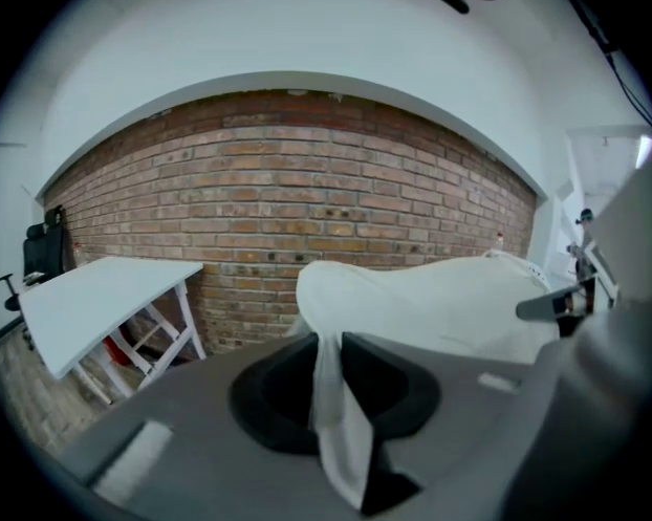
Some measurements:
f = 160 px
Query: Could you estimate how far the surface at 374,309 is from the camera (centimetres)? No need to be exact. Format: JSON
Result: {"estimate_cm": 15}
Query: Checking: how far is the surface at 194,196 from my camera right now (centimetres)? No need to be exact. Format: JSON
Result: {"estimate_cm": 50}
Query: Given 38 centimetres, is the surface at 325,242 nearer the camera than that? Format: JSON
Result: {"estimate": false}
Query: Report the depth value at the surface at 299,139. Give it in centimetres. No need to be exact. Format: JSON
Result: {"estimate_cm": 49}
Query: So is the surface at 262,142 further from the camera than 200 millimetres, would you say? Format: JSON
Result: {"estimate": true}
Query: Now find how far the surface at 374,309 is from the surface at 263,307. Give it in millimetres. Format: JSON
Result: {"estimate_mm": 637}
